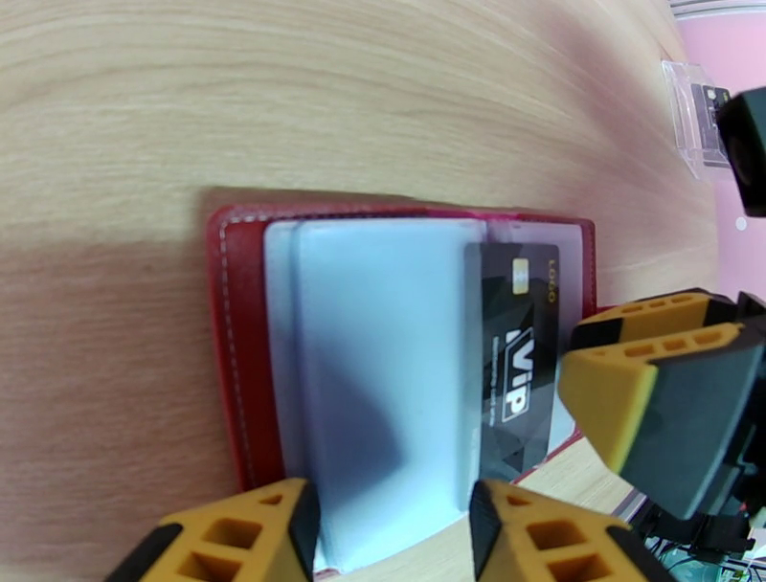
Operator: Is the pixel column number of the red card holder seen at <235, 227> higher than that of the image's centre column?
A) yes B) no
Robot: B) no
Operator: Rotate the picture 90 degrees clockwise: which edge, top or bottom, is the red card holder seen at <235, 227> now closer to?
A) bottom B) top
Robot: B) top
